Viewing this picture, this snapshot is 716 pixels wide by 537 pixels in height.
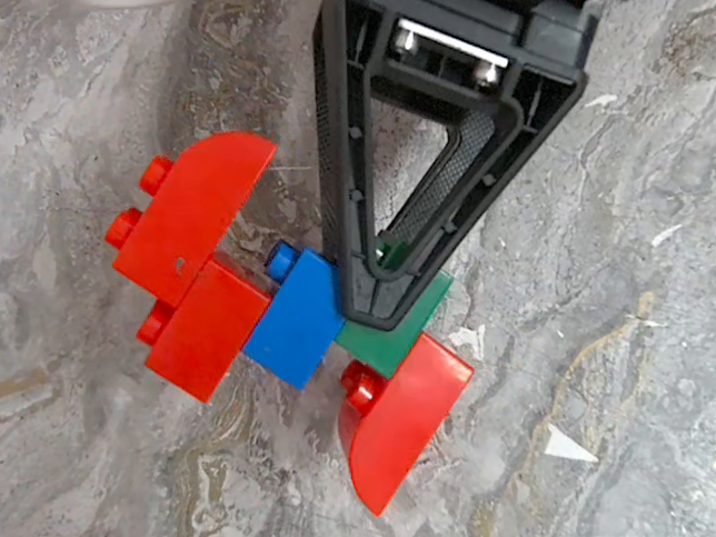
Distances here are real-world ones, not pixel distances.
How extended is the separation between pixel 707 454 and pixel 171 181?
0.20m

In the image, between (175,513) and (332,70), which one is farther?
(175,513)

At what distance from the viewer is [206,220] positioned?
0.20m

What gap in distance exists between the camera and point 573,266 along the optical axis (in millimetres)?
275

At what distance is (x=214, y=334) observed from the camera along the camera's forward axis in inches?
8.10

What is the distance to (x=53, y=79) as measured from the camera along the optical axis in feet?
0.97

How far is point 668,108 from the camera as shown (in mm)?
287

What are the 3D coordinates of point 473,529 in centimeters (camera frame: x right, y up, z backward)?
(4.0, -8.5, -25.7)

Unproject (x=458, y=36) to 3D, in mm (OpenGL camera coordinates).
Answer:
(24, 51, -175)

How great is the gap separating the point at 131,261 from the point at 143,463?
0.09 m

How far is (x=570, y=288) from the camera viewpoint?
0.896 feet

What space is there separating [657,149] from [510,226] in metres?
0.07

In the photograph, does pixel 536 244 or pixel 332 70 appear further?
pixel 536 244

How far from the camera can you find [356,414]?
219 millimetres

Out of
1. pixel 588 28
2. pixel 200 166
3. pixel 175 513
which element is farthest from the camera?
pixel 175 513

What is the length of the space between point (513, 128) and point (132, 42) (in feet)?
0.58

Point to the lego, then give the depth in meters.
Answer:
(292, 320), 0.204 meters

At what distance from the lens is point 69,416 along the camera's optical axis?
0.885 ft
